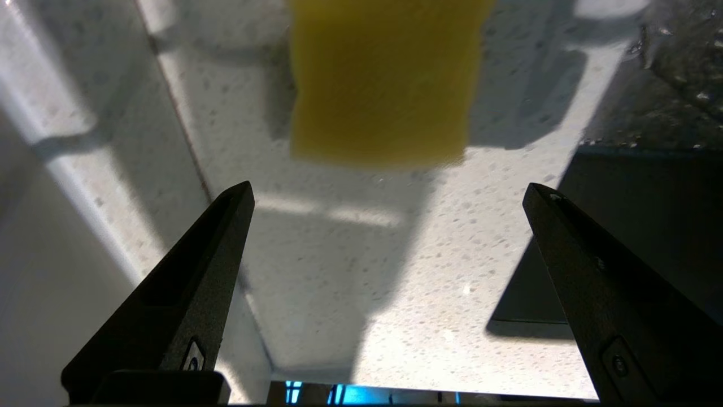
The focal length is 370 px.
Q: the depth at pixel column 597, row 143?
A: 37.5cm
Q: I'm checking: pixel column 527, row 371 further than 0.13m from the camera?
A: yes
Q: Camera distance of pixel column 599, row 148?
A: 37.5cm
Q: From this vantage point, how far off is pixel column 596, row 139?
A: 37.6cm
